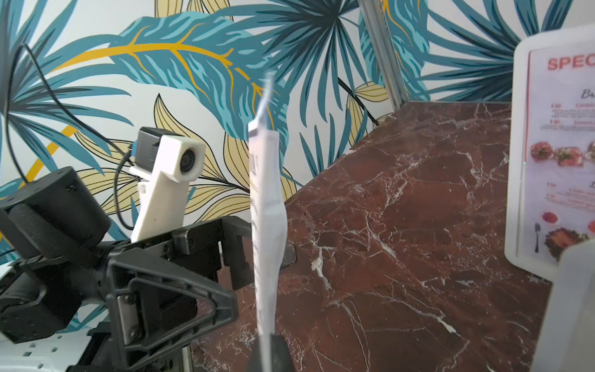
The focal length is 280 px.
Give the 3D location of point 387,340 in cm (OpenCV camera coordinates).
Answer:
(10.2, 16.8, 33.3)

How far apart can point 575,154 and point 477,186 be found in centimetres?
19.8

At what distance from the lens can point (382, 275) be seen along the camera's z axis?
0.40m

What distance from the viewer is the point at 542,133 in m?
0.27

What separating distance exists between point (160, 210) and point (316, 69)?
58.2 centimetres

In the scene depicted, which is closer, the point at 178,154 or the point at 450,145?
the point at 178,154

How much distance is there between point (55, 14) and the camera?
1.461 ft

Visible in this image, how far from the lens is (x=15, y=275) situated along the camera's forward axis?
0.25 meters

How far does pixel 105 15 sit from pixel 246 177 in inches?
15.98

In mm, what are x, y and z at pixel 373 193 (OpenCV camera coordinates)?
(141, 13, 549)

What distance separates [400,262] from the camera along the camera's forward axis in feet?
1.33

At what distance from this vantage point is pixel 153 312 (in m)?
0.16

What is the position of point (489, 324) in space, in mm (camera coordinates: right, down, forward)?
(195, 133, 306)

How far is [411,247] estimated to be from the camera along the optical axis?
1.372 ft

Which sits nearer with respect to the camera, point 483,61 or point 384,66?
point 483,61

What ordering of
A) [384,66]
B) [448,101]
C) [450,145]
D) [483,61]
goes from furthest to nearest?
[384,66], [448,101], [483,61], [450,145]

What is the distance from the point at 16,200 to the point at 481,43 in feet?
2.41

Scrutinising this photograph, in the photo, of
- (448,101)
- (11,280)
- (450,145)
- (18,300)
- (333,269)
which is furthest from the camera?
(448,101)

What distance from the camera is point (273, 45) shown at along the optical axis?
63.5cm

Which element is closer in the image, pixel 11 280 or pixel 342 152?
pixel 11 280

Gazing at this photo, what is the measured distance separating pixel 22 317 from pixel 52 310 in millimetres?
30

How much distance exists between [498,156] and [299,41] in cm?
45.4

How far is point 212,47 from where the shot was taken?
0.57 metres
